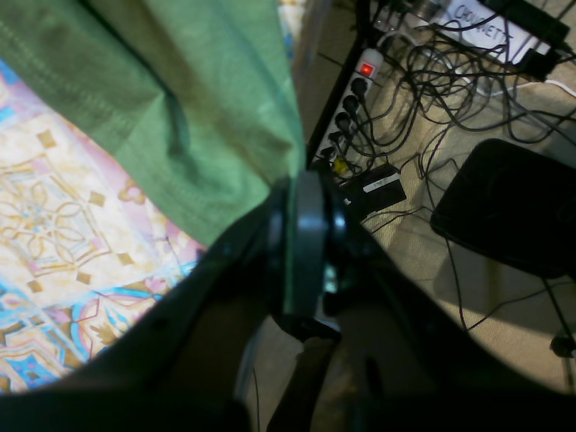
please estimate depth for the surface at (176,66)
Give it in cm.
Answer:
12.6
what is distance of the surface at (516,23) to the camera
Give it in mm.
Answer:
667
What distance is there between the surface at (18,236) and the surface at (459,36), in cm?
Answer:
83.5
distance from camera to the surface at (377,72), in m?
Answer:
0.729
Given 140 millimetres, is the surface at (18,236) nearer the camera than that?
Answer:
no
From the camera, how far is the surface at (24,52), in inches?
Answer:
5.3
